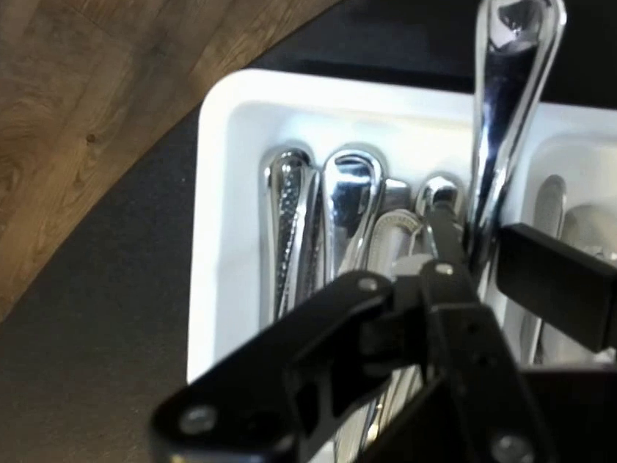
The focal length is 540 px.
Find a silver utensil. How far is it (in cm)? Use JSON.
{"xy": [290, 175], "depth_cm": 19.5}
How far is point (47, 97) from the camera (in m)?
1.045
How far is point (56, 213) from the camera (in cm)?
108.2
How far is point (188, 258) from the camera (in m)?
0.226
